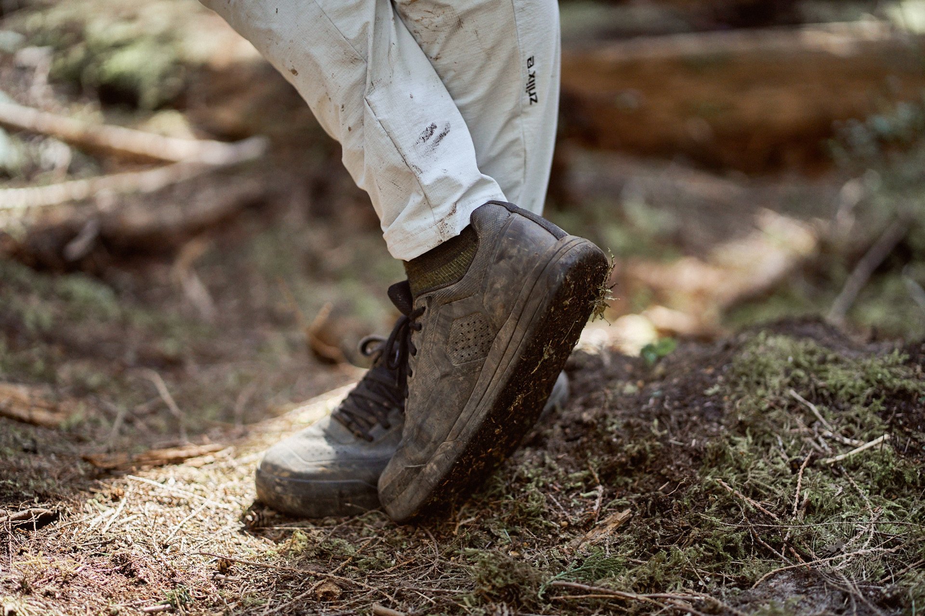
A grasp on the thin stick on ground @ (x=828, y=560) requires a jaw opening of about 0.003 m.
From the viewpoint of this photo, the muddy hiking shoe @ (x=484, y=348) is 0.579 m away.
